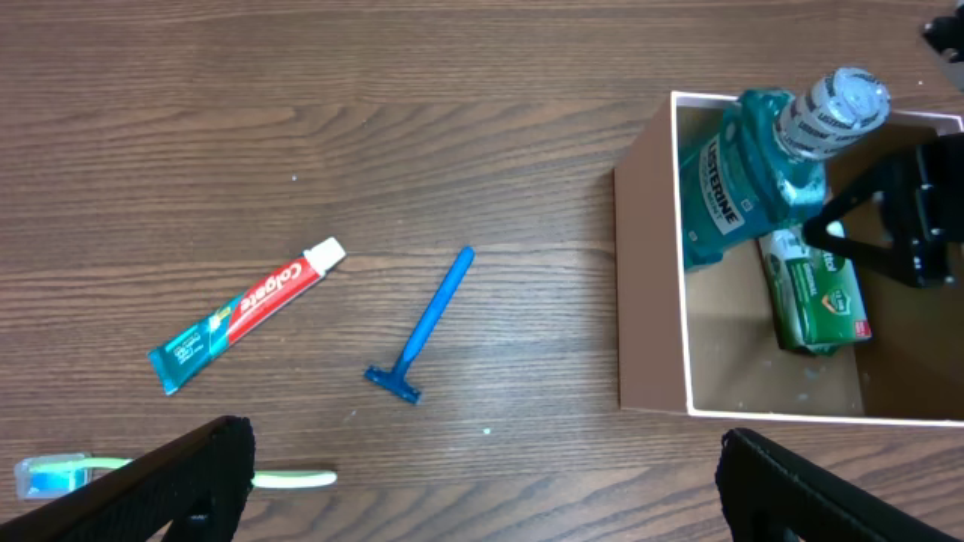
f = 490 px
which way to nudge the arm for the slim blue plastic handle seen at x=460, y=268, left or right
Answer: left
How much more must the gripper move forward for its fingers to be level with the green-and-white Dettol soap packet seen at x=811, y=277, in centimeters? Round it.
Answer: 24
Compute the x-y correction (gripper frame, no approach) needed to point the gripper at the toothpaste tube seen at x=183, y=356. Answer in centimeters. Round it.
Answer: left by 20 and down by 12
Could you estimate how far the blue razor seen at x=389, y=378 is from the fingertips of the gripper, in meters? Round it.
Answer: 0.25
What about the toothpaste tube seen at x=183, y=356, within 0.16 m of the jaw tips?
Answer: no
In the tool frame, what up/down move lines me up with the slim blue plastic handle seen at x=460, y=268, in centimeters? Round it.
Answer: down by 8
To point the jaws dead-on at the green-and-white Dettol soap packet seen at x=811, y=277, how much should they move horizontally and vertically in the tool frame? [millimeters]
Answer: right by 234 and down by 84
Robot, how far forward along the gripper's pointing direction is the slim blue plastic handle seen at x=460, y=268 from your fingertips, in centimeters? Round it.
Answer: 24
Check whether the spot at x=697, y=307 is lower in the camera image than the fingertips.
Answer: no
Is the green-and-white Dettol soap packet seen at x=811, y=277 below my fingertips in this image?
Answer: no
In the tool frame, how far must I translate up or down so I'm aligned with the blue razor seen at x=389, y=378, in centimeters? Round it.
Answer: down by 14
